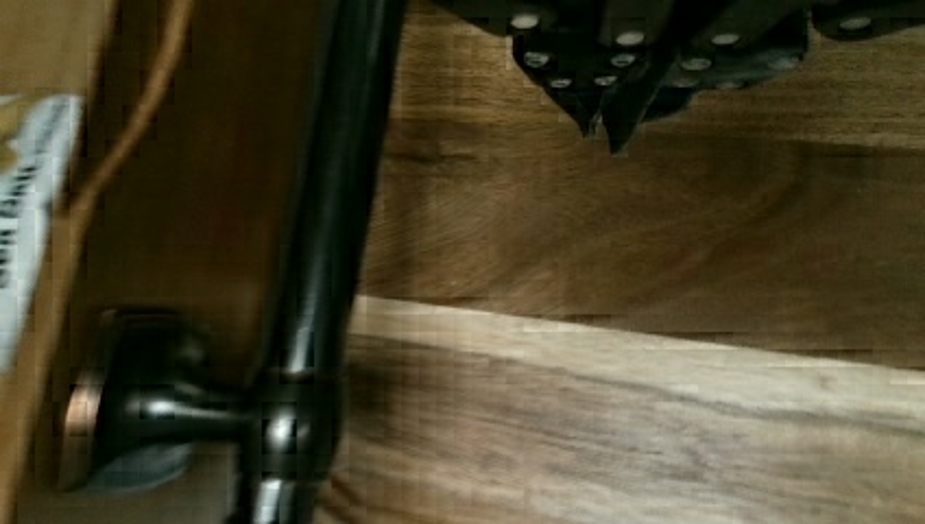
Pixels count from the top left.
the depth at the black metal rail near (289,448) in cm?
about 17.9 cm
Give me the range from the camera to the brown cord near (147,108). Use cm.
about 19.8 cm
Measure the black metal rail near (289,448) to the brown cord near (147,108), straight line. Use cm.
about 10.7 cm
